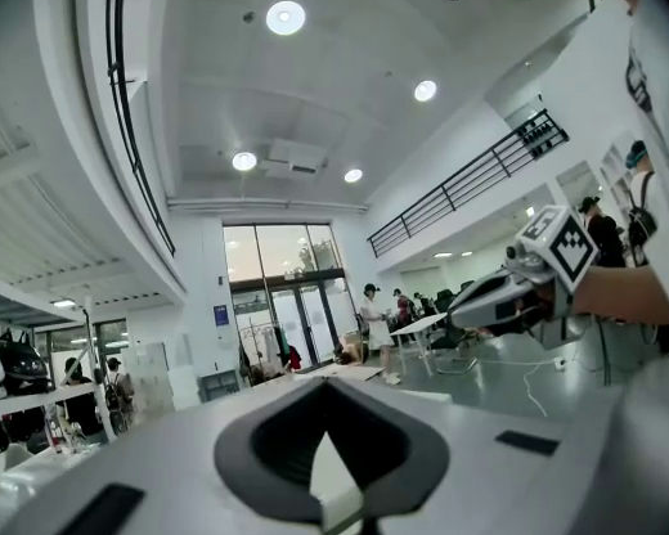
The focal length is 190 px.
What's the distance from my viewpoint to pixel (239, 342)? [feet] Number only.
=> 12.3
What's the distance from my viewpoint to pixel (278, 121)? [feet] Number only.
=> 12.4
What's the distance from my viewpoint to pixel (293, 223)? [feet] Number only.
=> 19.5
What's the distance from my viewpoint to pixel (404, 265)? [feet] Number only.
=> 21.3
What's the distance from my viewpoint to pixel (175, 147)? [feet] Number only.
=> 10.4
What's the distance from my viewpoint to pixel (323, 256)? [feet] Number only.
=> 19.9
From pixel (404, 265), how far is pixel (239, 342)? [feet] Number only.
=> 18.1
How far does pixel (308, 287) lie from the point of view of this shot? [feet] Number only.
=> 17.7
